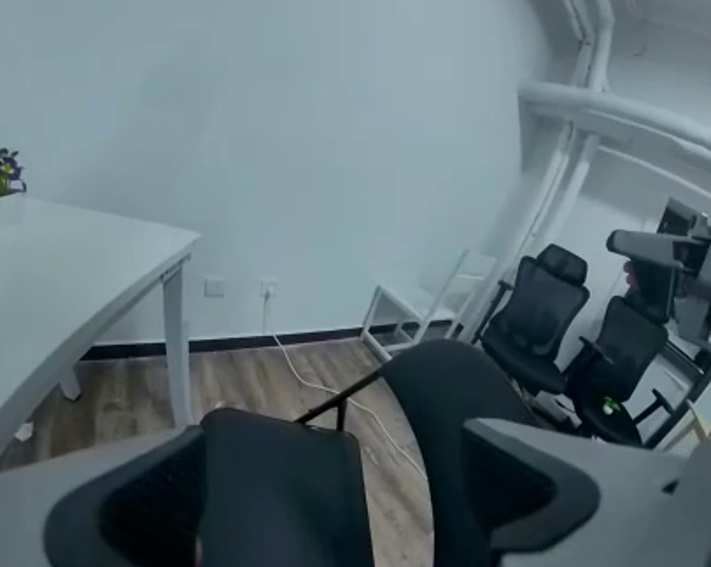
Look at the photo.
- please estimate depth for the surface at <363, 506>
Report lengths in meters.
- approx. 0.457 meters
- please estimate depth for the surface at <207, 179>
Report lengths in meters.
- approx. 0.849 meters
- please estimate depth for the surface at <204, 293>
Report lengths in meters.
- approx. 1.038 meters
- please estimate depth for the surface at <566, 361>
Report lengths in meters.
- approx. 1.620 meters
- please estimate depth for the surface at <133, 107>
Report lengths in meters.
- approx. 0.596 meters
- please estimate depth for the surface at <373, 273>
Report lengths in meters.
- approx. 1.574 meters
